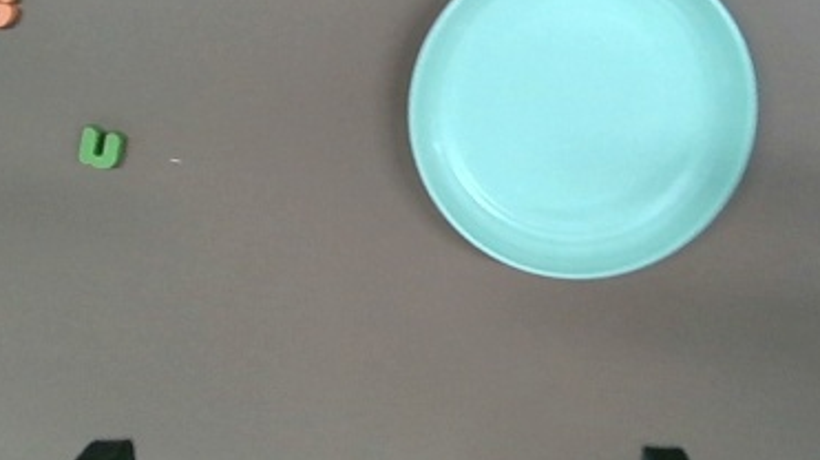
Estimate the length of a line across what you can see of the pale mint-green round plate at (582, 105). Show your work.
Actual size ≈ 19.8 cm
Opposite edges: (410, 109), (757, 109)
Apparent size = 757 − 410 = 347 px
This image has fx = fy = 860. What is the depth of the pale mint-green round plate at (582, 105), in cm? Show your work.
Distance = focal length × actual size ÷ apparent size = 860 × 19.8 ÷ 347 = 49.1 cm
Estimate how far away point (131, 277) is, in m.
0.552
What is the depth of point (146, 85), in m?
0.521
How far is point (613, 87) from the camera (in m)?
0.508
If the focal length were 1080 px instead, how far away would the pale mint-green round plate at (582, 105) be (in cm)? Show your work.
Distance = focal length × actual size ÷ apparent size = 1080 × 19.8 ÷ 347 = 61.6 cm
